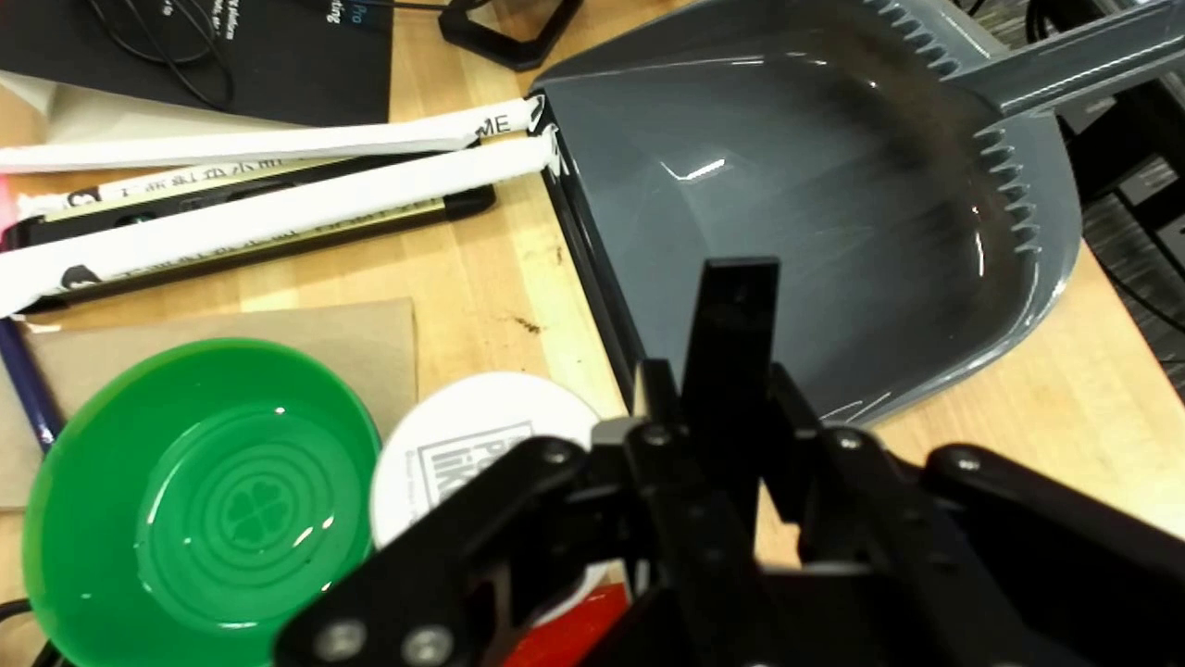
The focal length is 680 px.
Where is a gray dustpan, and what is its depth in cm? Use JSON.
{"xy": [779, 131], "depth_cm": 35.9}
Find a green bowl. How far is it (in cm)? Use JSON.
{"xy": [199, 526], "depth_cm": 27.4}
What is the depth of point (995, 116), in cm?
30.7
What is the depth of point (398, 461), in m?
0.211
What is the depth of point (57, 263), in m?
0.289
